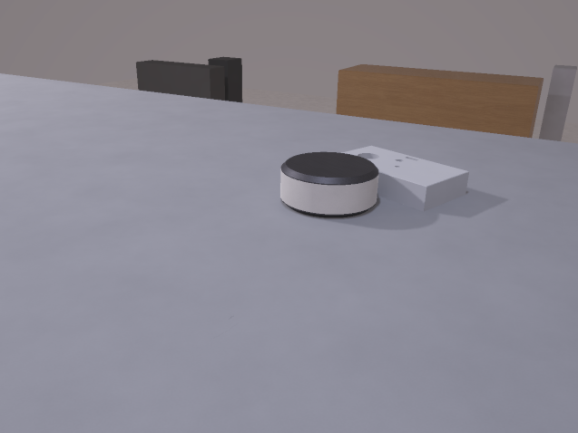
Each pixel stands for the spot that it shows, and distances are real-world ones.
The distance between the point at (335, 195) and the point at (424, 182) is 0.086 metres.
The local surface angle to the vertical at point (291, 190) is 0 degrees.
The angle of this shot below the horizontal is 23 degrees.
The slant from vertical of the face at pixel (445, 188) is 0 degrees.
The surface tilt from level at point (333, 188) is 88 degrees.
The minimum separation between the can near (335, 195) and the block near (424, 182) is 0.004 metres.
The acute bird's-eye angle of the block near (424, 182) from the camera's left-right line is 48 degrees.
